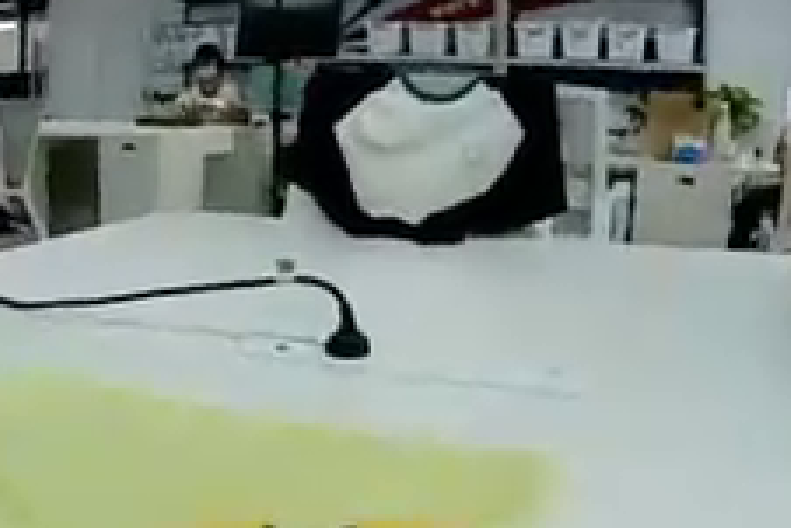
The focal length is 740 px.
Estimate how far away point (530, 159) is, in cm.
114.6
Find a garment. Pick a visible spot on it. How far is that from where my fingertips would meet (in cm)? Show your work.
Where the fingertips would meet: pixel (368, 490), depth: about 12.8 cm
Garment: pixel (428, 166), depth: about 119.5 cm
Forward = object depth - fingertip depth = 119.5 - 12.8 = 106.7 cm
Right of the fingertips: about 18.8 cm
Down from the fingertips: about -9.5 cm
Straight-line distance = sqrt(forward^2 + right^2 + down^2) = sqrt(106.7^2 + 18.8^2 + (-9.5)^2) = 108.8 cm
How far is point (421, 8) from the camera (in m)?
5.357
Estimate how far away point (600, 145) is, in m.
2.209
